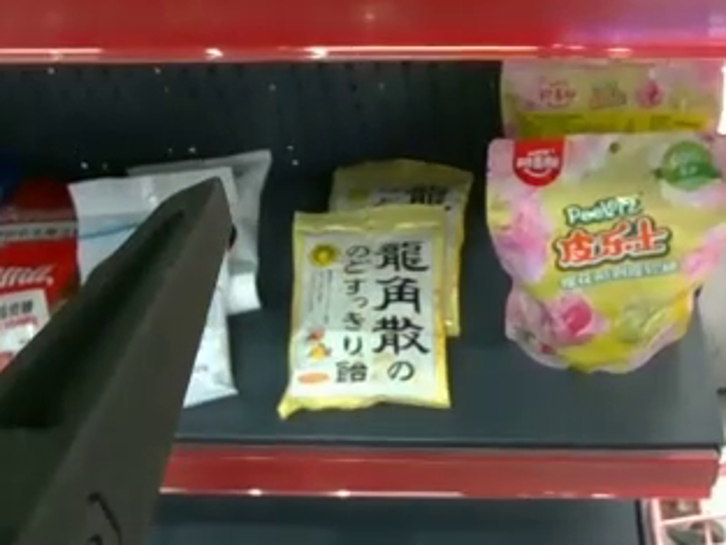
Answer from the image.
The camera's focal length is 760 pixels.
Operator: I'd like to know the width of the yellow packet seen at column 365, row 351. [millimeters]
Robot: Looks like 121 millimeters.
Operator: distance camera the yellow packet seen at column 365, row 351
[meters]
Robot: 0.605 meters from the camera.
